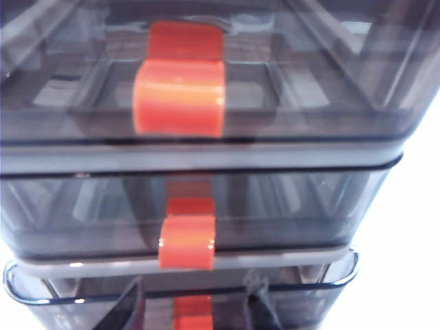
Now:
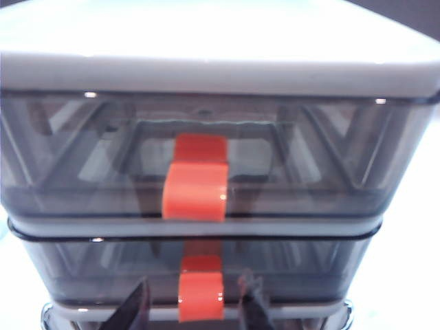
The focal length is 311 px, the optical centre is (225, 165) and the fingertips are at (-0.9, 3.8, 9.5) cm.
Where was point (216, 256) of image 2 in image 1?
[206, 198]
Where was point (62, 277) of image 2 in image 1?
[24, 229]
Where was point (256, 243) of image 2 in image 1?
[255, 178]
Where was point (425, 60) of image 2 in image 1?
out of view
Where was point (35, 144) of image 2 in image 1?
out of view
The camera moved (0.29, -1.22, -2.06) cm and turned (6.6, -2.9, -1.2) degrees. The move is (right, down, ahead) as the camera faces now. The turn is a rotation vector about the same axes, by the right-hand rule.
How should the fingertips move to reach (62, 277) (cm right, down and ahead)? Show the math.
Same point in image 1: (24, 229)
Lens distortion: small
Corrected for the turn = (24, 229) rotated by (-6.6, 2.9, 1.2) degrees = (38, 261)
Shift in x = 38 − 62 = -24 px
Pixels from centre = 38 − 225 = -187 px
Depth = (focal length × move right − pixels from centre × move ahead) / shift = (311 × 0.29 − (-187) × (-2.06)) / (-24) = (90.19 − 385.22) / (-24) = -295.03 / (-24) = 12.3 cm
Right of the camera = (x − centre x) × depth / focal length = (62 − 225) × 12.3 / 311 = -6.4 cm
Down from the camera = (y − centre y) × depth / focal length = (277 − 165) × 12.3 / 311 = 4.4 cm
Offset = (right, down, depth) − fingertips = (-6.4, 4.4, 12.3) − (-0.9, 3.8, 9.5) = (-5.5, 0.6, 2.8) cm
Is that point where the fingertips would close? no
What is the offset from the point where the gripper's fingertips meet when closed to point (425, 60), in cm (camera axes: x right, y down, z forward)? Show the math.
Same point in image 1: out of view, so can't triangulate
Depth ≈ 8.6 cm
Right of the camera = (x − centre x) × depth / focal length = (425 − 225) × 8.6 / 311 = 5.5 cm
Down from the camera = (y − centre y) × depth / focal length = (60 − 165) × 8.6 / 311 = -2.9 cm
Offset = (right, down, depth) − fingertips = (5.5, -2.9, 8.6) − (-0.9, 3.8, 9.5) = (6.4, -6.7, -0.9) cm
Is that point where the fingertips would close? no
